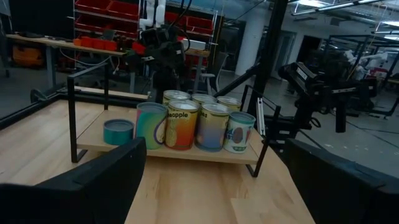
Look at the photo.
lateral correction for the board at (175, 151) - left
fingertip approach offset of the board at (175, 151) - 28.6 centimetres
